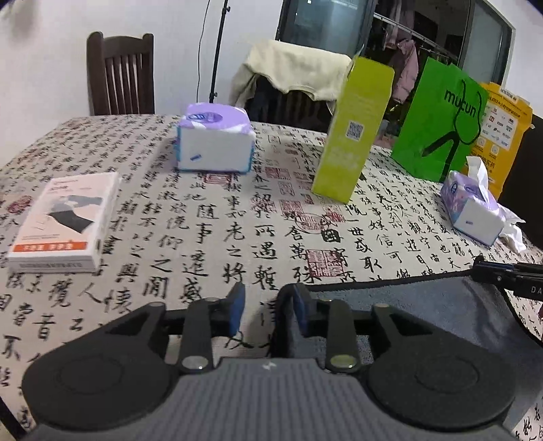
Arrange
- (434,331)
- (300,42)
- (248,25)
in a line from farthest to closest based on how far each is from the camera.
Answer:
(300,42)
(248,25)
(434,331)

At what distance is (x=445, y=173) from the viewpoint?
1.611ft

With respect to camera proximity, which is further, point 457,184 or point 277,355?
point 457,184

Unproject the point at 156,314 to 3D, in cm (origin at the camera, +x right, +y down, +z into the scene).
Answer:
(-4.2, 3.3, 8.3)

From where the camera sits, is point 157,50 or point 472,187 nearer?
point 472,187

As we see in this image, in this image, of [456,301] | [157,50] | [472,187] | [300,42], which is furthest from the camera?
[300,42]

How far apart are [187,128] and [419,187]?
0.440 m

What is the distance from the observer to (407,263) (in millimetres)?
253

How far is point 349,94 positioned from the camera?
0.247m

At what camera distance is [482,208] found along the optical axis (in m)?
0.303

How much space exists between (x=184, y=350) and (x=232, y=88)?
4.206 ft

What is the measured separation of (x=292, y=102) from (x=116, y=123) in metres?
0.959

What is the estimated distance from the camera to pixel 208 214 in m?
0.259

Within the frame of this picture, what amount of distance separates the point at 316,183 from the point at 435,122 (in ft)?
1.156

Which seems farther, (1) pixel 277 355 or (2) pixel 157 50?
(2) pixel 157 50

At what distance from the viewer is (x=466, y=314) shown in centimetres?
18.7

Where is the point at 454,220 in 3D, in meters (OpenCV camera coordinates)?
(0.306, -0.009, 0.340)

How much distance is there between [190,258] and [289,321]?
0.324ft

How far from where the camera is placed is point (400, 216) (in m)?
0.334

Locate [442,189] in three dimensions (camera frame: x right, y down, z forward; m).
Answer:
(0.356, -0.075, 0.436)

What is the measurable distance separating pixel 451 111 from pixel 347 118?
34.9 cm

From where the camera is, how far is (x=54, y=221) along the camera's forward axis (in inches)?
6.80

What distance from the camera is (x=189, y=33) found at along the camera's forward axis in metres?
1.105
